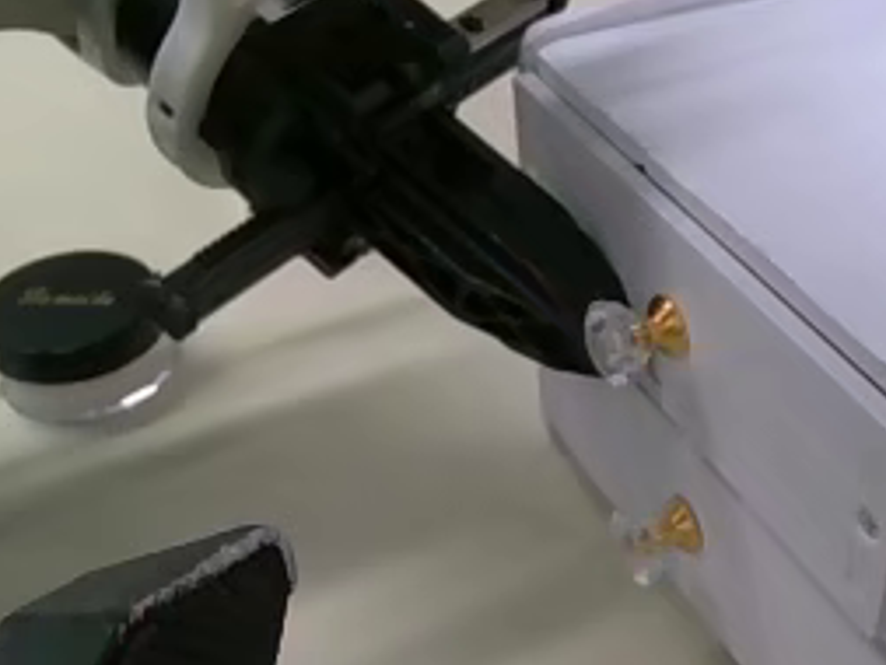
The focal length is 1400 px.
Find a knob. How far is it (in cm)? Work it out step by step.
Position in the image: (621, 341)
Endpoints: (590, 346), (688, 334)
Apparent span = √((688 - 590)² + (346 - 334)²) = 99 px
Actual span ≈ 2.1 cm
Distance = focal length · actual span / apparent span = 1400 · 2.1 / 99 = 29.7 cm
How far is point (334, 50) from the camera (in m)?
0.295
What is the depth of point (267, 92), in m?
0.294
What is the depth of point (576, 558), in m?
0.360
